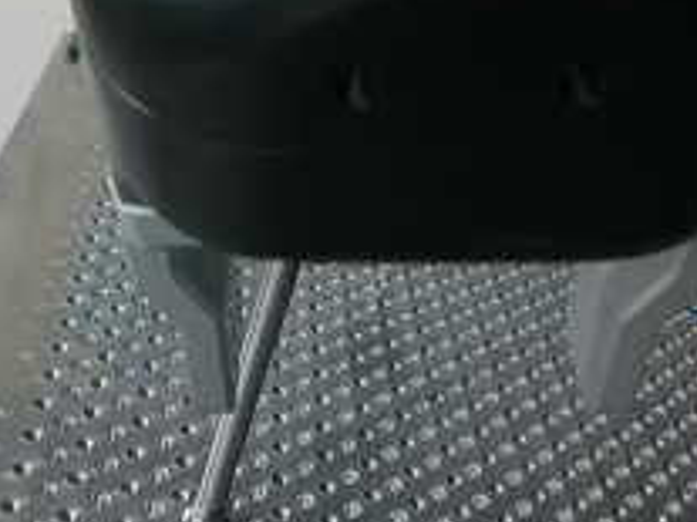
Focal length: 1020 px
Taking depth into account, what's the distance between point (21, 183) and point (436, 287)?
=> 23.9 centimetres
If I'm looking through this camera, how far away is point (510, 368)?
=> 54.5 centimetres
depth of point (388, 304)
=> 56.7 centimetres
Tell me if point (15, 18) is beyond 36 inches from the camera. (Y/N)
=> Y
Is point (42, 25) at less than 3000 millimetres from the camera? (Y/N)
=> Y
